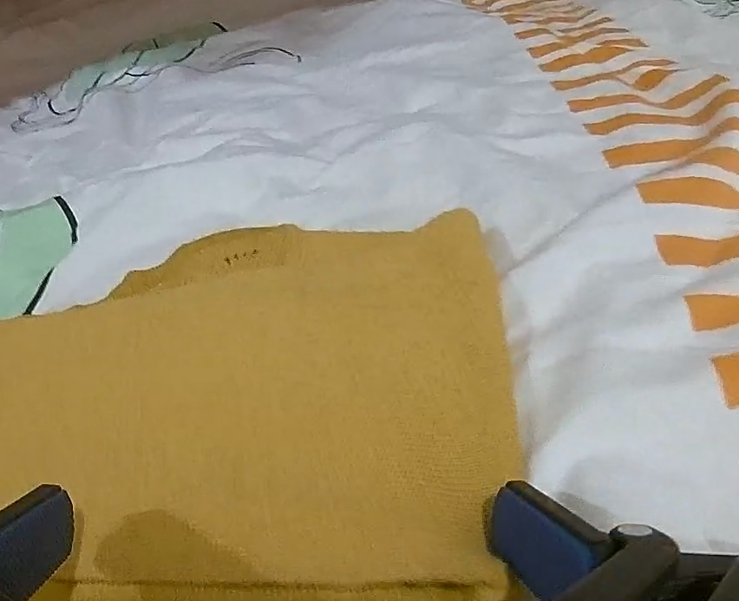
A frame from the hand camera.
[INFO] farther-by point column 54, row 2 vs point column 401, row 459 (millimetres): 794
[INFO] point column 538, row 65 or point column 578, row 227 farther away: point column 538, row 65
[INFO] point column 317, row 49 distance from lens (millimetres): 502
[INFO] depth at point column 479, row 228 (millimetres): 214
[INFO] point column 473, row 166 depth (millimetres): 264
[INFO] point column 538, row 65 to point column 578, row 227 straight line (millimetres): 184
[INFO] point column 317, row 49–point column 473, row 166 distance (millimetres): 293
